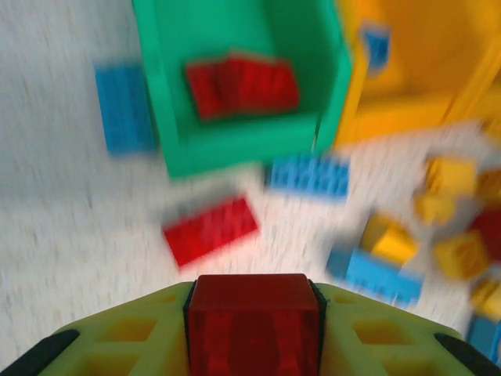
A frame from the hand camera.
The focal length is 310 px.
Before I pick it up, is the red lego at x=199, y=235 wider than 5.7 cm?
no
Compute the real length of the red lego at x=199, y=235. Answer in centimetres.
approx. 5.9 cm
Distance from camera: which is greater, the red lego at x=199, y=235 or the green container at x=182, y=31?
the green container
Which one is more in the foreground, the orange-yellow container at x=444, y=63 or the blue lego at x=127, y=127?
the blue lego
